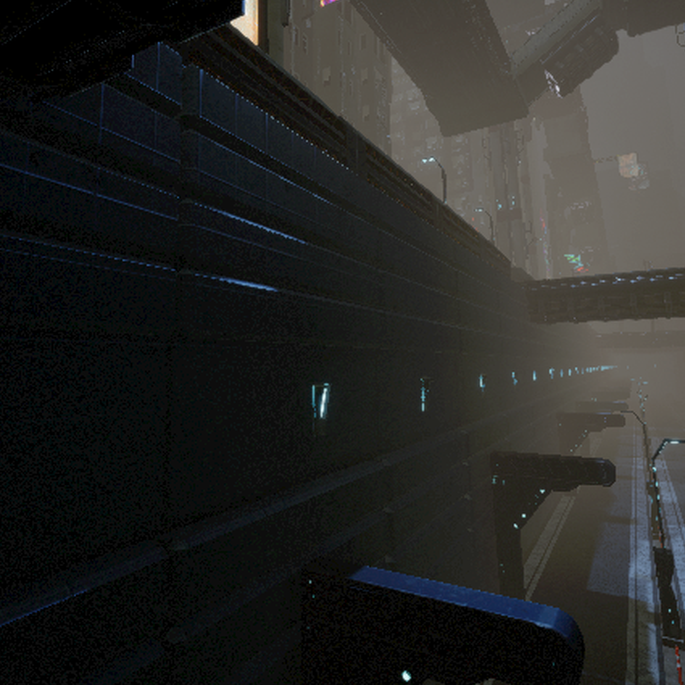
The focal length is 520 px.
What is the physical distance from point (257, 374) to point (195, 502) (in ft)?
6.46

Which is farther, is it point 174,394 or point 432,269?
point 432,269

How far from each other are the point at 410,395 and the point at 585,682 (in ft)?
28.1

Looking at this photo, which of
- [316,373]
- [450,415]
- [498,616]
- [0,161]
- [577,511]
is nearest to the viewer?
[0,161]

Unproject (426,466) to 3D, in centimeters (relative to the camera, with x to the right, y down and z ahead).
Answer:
(195, 292, 1326)

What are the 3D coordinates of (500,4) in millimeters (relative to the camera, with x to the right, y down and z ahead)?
(14692, -31645, 46286)

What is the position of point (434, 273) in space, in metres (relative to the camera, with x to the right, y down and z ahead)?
(2.54, -2.02, 14.80)

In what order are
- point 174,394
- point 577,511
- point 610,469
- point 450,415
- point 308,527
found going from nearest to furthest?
point 174,394, point 308,527, point 450,415, point 610,469, point 577,511

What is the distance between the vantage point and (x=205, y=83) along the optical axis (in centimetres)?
646

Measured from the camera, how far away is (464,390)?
17.5 m

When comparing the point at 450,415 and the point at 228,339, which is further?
the point at 450,415

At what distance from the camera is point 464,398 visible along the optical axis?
1747 cm

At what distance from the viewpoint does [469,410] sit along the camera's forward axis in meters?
17.9

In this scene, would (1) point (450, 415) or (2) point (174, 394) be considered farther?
(1) point (450, 415)

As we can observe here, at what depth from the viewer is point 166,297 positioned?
5.82 metres

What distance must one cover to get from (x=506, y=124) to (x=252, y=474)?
4975cm

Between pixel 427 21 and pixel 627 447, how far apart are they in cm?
4491

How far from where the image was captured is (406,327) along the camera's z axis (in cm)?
1265

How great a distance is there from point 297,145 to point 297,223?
1389 millimetres

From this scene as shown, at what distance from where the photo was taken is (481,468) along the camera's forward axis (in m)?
17.8

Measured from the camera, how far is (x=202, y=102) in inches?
252

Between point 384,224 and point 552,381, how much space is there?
27.7m

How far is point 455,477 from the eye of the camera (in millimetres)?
15276
